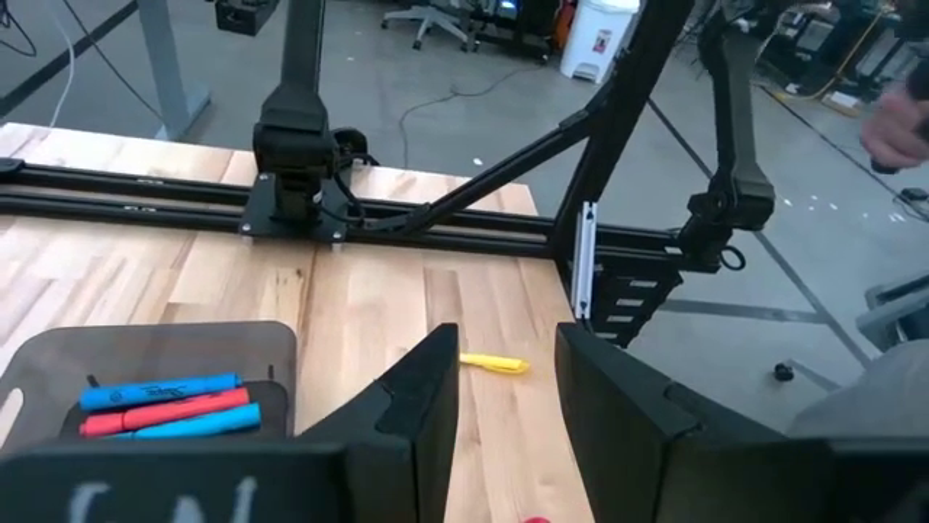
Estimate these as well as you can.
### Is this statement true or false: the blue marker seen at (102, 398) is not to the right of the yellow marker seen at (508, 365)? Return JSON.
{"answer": "true"}

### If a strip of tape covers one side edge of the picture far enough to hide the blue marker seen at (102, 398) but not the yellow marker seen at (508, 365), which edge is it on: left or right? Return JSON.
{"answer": "left"}

